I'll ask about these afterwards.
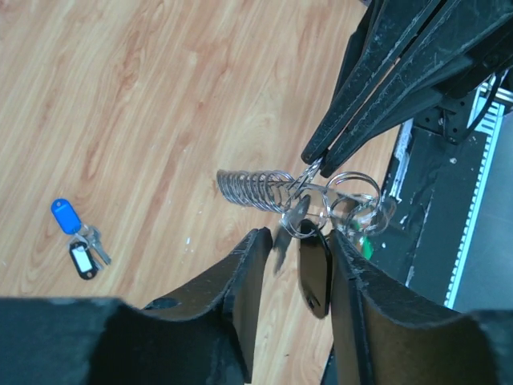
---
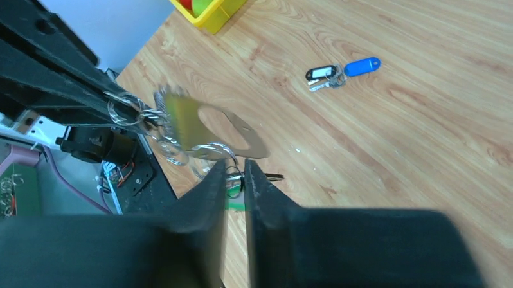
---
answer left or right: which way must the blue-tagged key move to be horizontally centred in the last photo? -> left
